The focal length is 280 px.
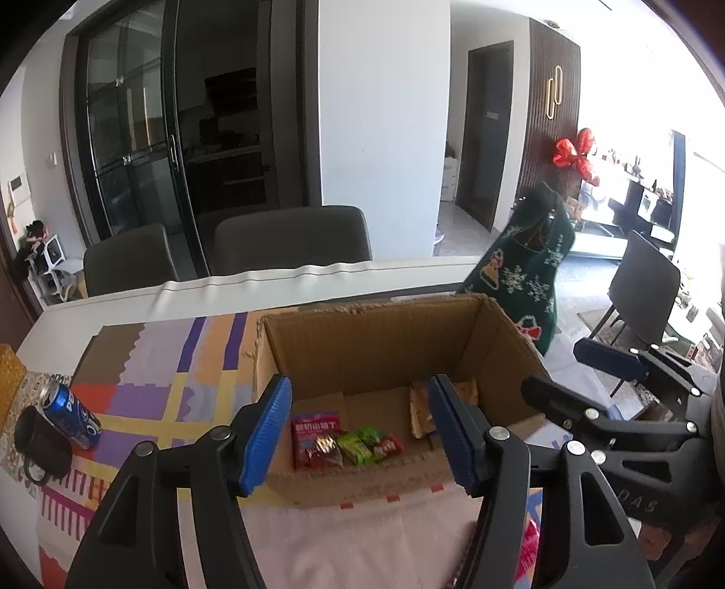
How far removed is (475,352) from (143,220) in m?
1.78

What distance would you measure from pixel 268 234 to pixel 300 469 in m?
0.50

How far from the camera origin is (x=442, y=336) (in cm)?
29.9

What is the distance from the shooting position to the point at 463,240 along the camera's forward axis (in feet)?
7.93

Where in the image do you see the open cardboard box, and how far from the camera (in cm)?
(376, 345), 28.9 cm

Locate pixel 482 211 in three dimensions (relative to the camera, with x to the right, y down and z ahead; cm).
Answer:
(144.9, -113.4, 291.4)

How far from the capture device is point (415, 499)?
24.4 cm

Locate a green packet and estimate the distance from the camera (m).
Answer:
(360,446), 0.272 m

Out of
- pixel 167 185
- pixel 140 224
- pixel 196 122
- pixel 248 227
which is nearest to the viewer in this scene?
pixel 248 227

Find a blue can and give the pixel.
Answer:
(73,415)

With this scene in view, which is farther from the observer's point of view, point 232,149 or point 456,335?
point 232,149

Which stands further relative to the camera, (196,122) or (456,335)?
(196,122)

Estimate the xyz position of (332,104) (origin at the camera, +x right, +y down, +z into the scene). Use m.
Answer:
(-0.115, -0.873, 0.958)

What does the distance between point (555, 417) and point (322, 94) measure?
1288 mm

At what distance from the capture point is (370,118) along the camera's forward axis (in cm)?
102.6

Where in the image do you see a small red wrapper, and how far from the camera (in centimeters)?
(389, 446), 27.5 centimeters

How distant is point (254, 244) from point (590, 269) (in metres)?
3.04

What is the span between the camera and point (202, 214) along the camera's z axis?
289.8cm

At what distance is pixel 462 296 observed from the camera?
27.0 centimetres

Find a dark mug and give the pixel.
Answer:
(41, 442)

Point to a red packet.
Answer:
(312, 437)

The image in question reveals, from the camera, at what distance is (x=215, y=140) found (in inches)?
104.53

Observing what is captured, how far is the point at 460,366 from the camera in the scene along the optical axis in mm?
343
